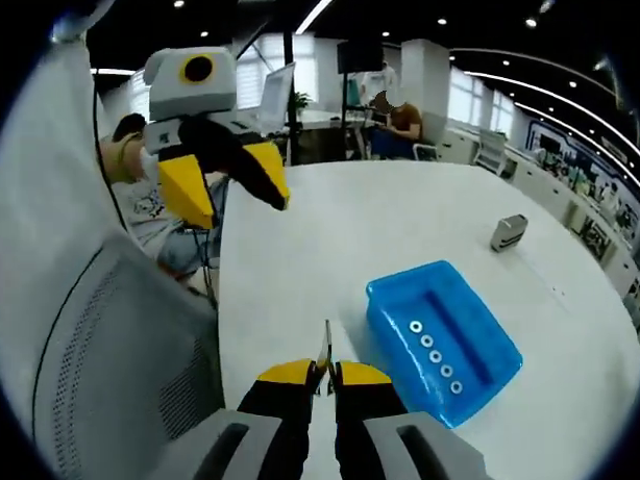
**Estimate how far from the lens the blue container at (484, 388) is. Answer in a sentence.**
The depth is 14.7 cm.

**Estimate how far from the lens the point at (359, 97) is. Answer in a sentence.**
The depth is 147.1 cm.

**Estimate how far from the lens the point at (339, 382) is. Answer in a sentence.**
The depth is 7.8 cm.

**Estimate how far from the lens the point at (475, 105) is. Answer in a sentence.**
The depth is 361.4 cm.

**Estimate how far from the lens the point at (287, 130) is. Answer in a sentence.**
The depth is 66.7 cm.

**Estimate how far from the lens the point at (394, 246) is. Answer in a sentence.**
The depth is 35.3 cm.

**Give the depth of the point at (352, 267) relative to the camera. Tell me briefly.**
Roughly 31.4 cm from the viewpoint.

